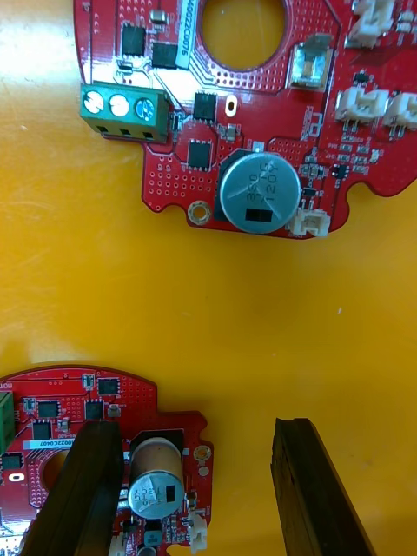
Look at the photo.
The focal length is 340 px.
> Depth to the spot at pixel [278, 254], please.
3.9 inches
> How much depth separates the spot at pixel [40, 290] from the spot at pixel [254, 493]?
1.4 inches
> How far does the spot at pixel [266, 449] lie from the point of view of this shot?
4.9 inches
> How far does the spot at pixel [76, 93] lie from the point of view of this shot?
3.2 inches
> What distance separates the spot at pixel [104, 49] from the camera?
3.0 inches
> Along the viewing direction, how far away is the spot at pixel [234, 234]?
3.8 inches
